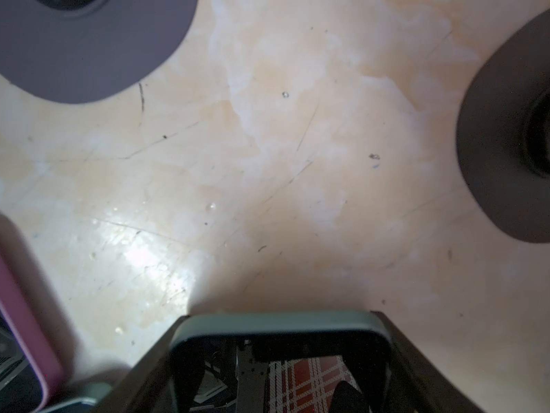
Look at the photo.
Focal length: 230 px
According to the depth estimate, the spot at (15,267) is 9.4 centimeters from the camera.
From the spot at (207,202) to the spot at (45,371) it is 8.8 centimeters.
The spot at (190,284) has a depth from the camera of 9.7 centimeters.
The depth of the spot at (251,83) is 8.4 centimeters.
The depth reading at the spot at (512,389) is 10.9 centimeters.
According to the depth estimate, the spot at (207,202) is 9.1 centimeters from the camera.
